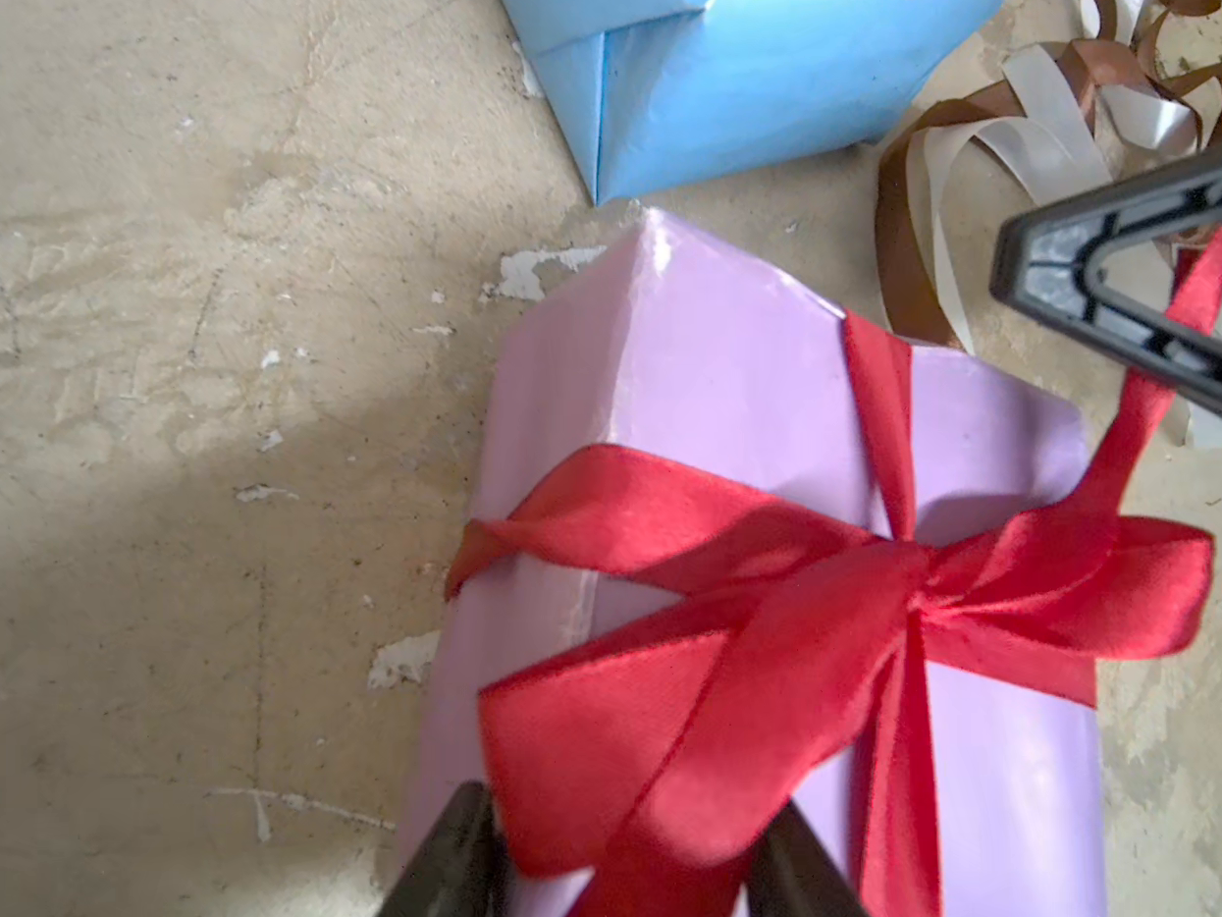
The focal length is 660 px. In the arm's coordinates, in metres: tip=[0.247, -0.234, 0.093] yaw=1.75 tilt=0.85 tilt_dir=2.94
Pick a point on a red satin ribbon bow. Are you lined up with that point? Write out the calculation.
Red satin ribbon bow: at (917, 583)
Spot straight below the gripper: (630, 822)
Gap right in the picture: about 0.043 m
Gap up in the picture: about 0.032 m
Picture right, in the arm's axes = (cos(yaw), sin(yaw)) = (cos(1.75), sin(1.75)) = (-0.178, 0.984)
Picture up, in the arm's axes = (-sin(yaw), cos(yaw)) = (-0.984, -0.178)
Move = gap right * picture right + gap up * picture up = 0.043 * (-0.178, 0.984) + 0.032 * (-0.984, -0.178) = (-0.039, 0.037) m
Target = tip + move = (0.247, -0.234) + (-0.039, 0.037) = (0.208, -0.197) m
Distance to move = sqrt((-0.039)^2 + 0.037^2) = 0.054 m
Lined up (within 0.02 m)? 0.054 >= 0.02, so no
